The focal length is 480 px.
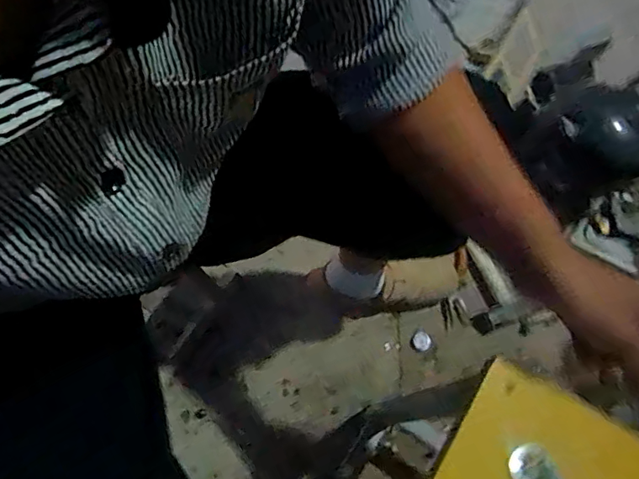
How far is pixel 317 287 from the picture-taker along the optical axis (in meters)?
0.828

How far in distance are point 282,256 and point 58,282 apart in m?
0.594

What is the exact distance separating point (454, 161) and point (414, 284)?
19.28 inches

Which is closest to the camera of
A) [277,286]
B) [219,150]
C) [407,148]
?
[219,150]

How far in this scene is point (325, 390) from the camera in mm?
779

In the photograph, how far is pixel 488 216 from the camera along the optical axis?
1.291 feet

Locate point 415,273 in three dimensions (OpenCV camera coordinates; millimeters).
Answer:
(165, 62, 871)

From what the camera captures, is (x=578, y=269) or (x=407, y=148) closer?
(x=578, y=269)

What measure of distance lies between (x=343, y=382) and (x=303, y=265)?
0.680 feet

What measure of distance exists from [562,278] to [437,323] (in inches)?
19.59

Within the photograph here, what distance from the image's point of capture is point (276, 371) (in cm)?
78.1

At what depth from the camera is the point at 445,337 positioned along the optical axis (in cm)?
84.2

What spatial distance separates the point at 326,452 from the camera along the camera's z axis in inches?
28.66

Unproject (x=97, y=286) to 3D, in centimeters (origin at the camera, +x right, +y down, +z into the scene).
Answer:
(-13.8, 3.0, 27.8)

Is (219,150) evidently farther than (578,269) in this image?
No

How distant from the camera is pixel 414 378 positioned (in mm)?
792

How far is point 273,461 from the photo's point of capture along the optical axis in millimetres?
705

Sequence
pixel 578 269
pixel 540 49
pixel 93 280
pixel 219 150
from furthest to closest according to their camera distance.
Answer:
pixel 540 49 > pixel 578 269 > pixel 219 150 > pixel 93 280

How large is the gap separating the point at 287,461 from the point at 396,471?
6.77 inches

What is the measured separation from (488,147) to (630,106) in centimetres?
56.7

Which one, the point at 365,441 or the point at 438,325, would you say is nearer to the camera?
the point at 365,441

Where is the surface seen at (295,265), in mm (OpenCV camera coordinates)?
(-45, 46, 834)

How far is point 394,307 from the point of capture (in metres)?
0.860
